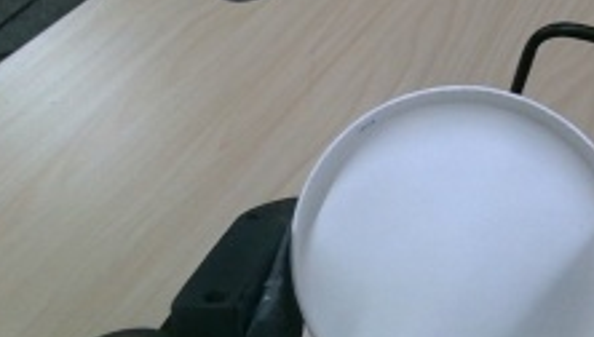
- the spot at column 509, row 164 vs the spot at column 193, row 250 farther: the spot at column 193, row 250
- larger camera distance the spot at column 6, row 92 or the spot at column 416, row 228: the spot at column 6, row 92
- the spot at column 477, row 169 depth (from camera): 85 millimetres
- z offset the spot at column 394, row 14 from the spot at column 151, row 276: 103 millimetres
